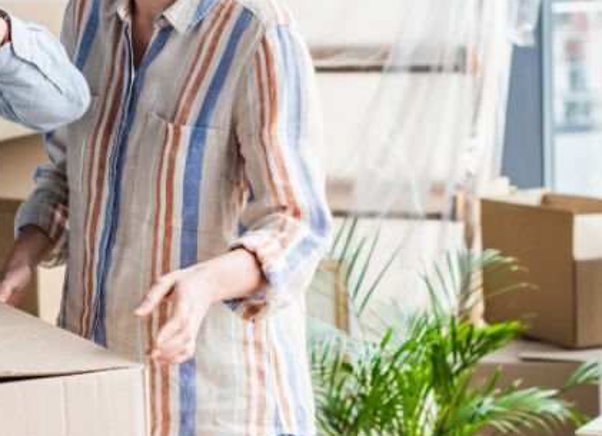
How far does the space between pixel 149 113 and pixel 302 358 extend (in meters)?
0.30

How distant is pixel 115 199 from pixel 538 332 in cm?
171

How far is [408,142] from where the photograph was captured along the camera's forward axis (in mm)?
3690

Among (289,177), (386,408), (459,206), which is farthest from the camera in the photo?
(459,206)

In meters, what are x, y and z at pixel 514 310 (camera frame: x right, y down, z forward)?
(0.43, 0.19, 3.20)

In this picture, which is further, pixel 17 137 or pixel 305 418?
pixel 17 137

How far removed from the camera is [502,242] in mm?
3247

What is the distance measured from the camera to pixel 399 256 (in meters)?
3.63

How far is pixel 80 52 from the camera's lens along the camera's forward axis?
1.70 m

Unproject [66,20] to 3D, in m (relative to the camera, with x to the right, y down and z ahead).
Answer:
(-0.26, -0.22, 1.75)

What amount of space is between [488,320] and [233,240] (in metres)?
1.83

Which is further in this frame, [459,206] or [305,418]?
[459,206]

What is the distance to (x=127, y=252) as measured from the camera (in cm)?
158

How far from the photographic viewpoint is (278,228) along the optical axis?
1.46 m

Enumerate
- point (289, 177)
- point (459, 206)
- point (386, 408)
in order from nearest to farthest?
point (289, 177)
point (386, 408)
point (459, 206)

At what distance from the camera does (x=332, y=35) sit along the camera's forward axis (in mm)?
4025

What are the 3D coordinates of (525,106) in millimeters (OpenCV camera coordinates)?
(602, -300, 4261)

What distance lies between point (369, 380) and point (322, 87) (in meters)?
1.50

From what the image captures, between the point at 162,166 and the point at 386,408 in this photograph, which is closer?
the point at 162,166

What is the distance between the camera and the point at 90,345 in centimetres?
133

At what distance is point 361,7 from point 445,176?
511 millimetres

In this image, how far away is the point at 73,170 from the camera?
168cm

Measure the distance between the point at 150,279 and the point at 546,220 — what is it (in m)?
1.66
